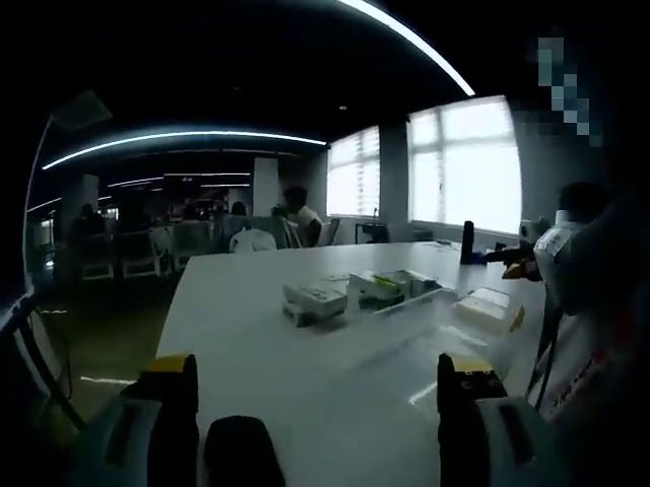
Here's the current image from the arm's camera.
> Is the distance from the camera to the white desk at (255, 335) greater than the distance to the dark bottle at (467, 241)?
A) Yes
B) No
B) No
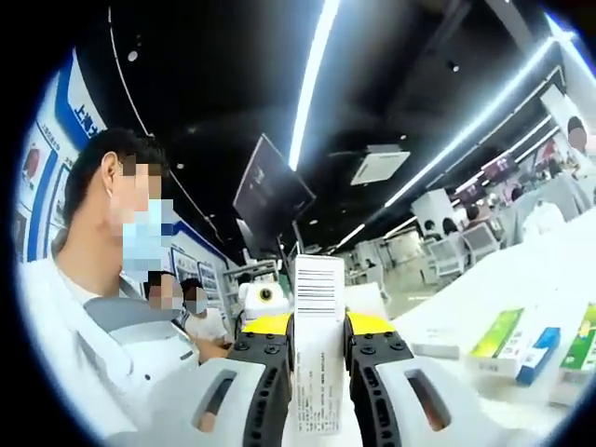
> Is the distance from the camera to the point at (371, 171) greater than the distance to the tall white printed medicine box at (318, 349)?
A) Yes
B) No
A) Yes
